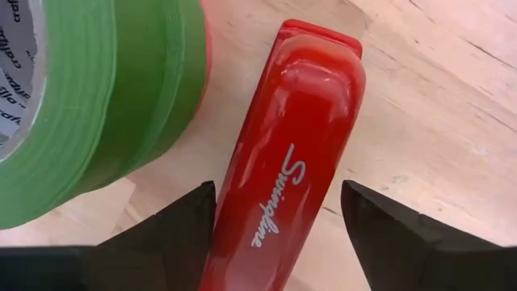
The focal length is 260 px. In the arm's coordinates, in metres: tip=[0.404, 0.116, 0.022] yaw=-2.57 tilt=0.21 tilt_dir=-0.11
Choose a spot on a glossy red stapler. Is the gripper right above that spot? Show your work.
Glossy red stapler: at (282, 162)
Where the gripper would land: (282, 192)
Error right in the picture ≈ 0.002 m
Error up in the picture ≈ 0.021 m
Picture right, in the arm's axes = (cos(yaw), sin(yaw)) = (cos(-2.57), sin(-2.57)) = (-0.841, -0.541)
Picture up, in the arm's axes = (-sin(yaw), cos(yaw)) = (0.541, -0.841)
Move = error right × picture right + error up × picture up = 0.002 × (-0.841, -0.541) + 0.021 × (0.541, -0.841) = (0.010, -0.019) m
Target = tip + move = (0.404, 0.116) + (0.010, -0.019) = (0.414, 0.097) m
Distance to move = √(0.010² + (-0.019)²) = 0.021 m
Lined up (within 0.02 m)? 0.021 ≥ 0.02, so no
